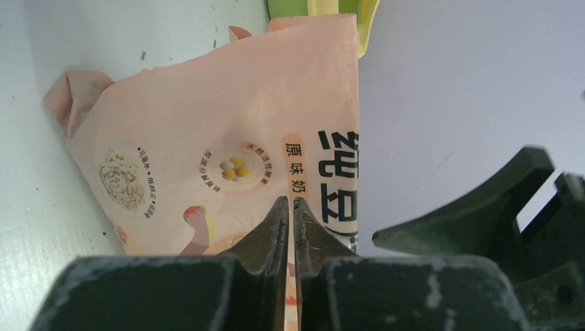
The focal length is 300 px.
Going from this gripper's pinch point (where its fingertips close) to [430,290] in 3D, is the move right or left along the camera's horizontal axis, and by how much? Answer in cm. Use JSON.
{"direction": "right", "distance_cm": 1.6}

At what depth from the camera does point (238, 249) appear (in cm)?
8.3

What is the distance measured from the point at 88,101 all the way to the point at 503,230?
0.295 metres

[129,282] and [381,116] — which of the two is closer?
[129,282]

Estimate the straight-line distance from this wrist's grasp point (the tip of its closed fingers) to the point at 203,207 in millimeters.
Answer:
61

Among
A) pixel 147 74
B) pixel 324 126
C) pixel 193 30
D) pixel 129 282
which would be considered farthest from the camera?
pixel 193 30

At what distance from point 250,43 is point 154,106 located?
0.223 ft

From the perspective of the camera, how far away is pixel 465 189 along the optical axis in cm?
71.3

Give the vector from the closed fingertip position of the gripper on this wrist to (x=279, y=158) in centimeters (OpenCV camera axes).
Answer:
(-0.6, -2.2, 0.0)

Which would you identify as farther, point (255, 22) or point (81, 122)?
point (255, 22)

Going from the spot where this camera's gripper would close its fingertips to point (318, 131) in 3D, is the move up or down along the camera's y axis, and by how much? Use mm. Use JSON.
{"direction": "up", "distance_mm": 35}

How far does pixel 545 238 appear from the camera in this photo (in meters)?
0.155

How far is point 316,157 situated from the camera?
0.468 feet

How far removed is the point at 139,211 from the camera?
20.2 centimetres

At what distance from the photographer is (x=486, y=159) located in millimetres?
676

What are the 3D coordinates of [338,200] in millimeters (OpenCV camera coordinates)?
(21, 16, 140)

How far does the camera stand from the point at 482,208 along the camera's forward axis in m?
0.181

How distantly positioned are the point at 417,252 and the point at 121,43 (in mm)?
280

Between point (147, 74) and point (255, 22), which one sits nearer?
point (147, 74)

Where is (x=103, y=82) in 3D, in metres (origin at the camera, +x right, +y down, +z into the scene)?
(-0.144, -0.064, 0.221)

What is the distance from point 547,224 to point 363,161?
2.094 ft

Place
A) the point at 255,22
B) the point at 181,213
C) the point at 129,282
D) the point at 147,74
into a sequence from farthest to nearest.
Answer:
the point at 255,22
the point at 181,213
the point at 147,74
the point at 129,282

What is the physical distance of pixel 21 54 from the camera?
0.177 meters

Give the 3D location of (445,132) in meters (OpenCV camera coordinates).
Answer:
(0.357, -0.080, 0.693)

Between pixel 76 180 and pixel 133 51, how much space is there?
0.112m

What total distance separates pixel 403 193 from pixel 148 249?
0.681 meters

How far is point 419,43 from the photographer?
0.660m
